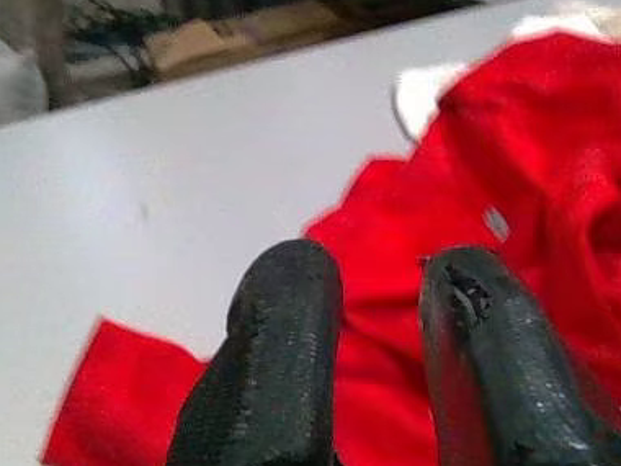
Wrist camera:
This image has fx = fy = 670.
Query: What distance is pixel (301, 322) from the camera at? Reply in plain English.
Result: Relative to the camera, pixel (301, 322) sits at a depth of 2.8 inches.
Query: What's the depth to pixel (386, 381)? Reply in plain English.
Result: The z-distance from the camera to pixel (386, 381) is 9.6 inches.
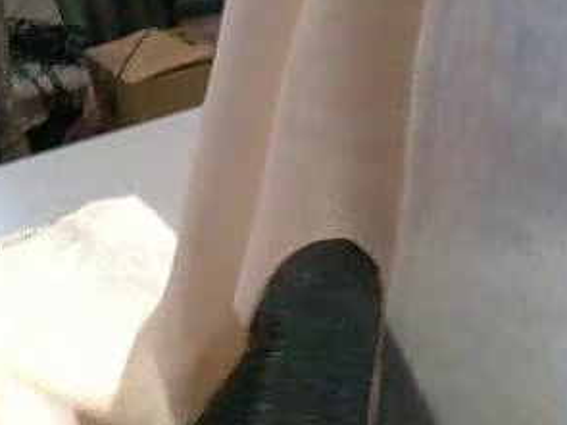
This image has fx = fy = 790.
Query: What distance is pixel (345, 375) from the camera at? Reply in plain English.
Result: Relative to the camera, pixel (345, 375) sits at a depth of 2.5 inches.
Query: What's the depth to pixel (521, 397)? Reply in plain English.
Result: The z-distance from the camera to pixel (521, 397) is 2.4 inches.
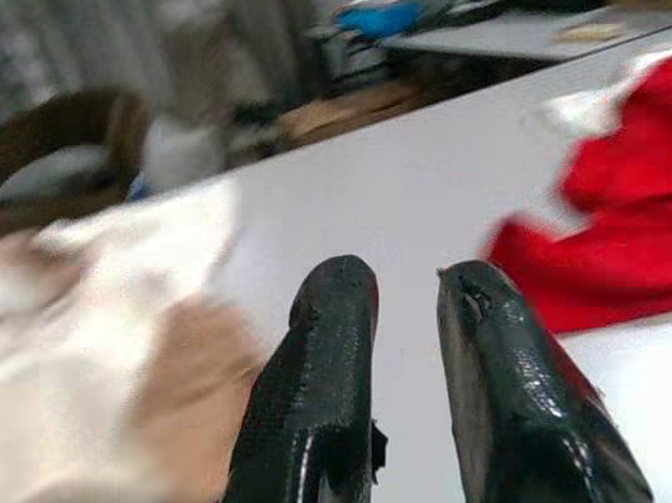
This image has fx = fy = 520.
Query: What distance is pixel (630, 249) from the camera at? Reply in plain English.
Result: Relative to the camera, pixel (630, 249) sits at a depth of 12.2 inches.
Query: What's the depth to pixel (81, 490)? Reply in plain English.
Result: The z-distance from the camera to pixel (81, 490) is 7.9 inches.
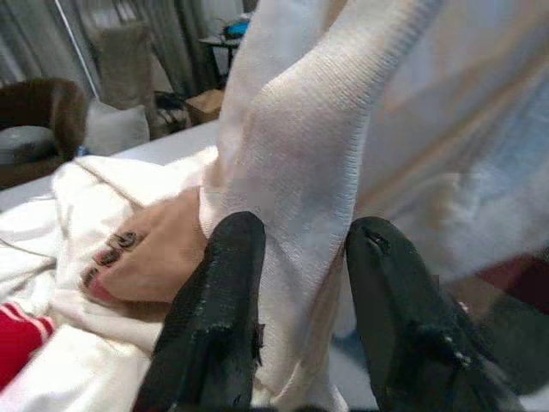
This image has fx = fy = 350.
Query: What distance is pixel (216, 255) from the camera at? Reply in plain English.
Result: Relative to the camera, pixel (216, 255) sits at a depth of 2.9 inches.
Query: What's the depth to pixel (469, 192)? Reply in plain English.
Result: The z-distance from the camera to pixel (469, 192) is 3.9 inches.
